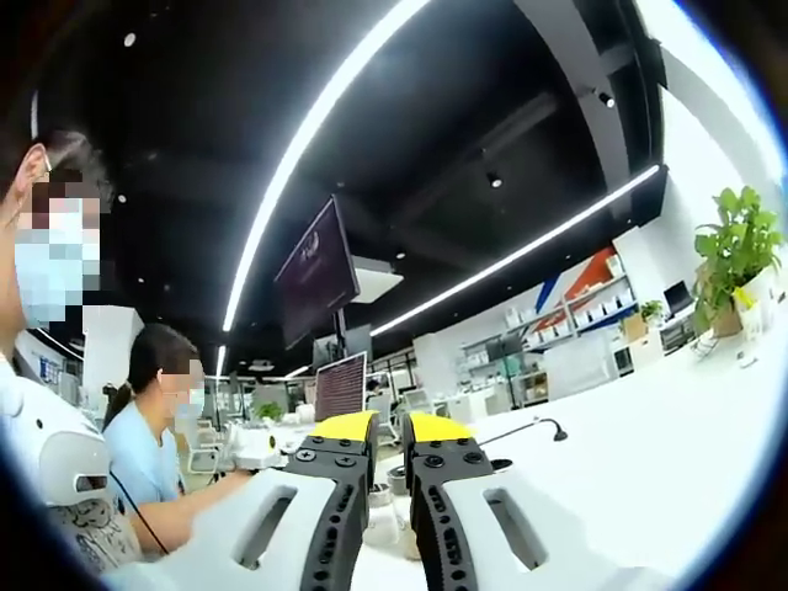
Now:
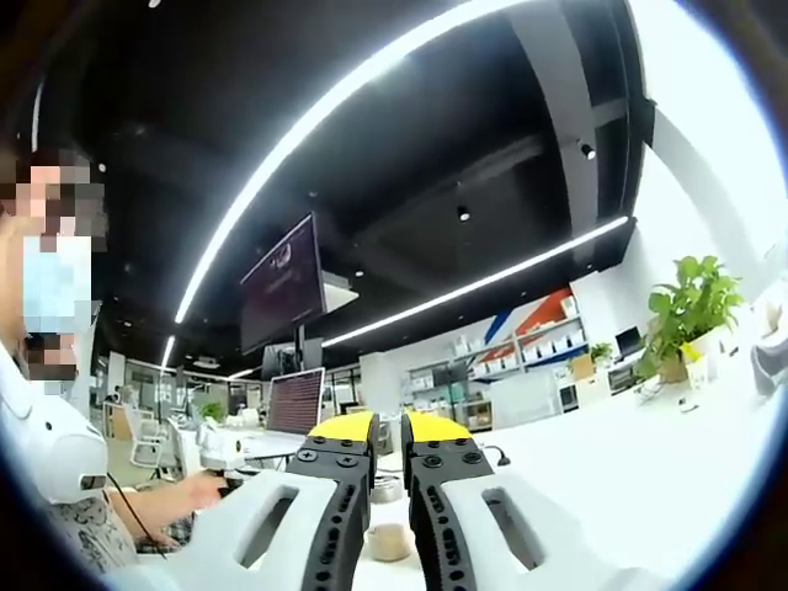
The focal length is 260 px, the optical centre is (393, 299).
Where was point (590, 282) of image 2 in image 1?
[632, 238]
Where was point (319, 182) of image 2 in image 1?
[344, 171]
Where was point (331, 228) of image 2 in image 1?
[363, 213]
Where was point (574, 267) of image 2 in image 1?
[614, 224]
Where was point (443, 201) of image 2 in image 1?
[472, 170]
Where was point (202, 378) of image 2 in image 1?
[258, 381]
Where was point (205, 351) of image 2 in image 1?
[257, 355]
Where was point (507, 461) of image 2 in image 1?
[564, 435]
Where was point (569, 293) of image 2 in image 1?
[613, 251]
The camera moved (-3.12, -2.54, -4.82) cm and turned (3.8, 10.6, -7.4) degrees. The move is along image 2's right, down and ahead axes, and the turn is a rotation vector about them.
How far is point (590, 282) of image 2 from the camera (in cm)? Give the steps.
In image 1: (632, 238)
Lens distortion: too large to triangulate
Depth ≈ 446.0 cm
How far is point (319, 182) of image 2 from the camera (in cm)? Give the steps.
In image 1: (344, 171)
Lens distortion: too large to triangulate
Depth ≈ 253.5 cm
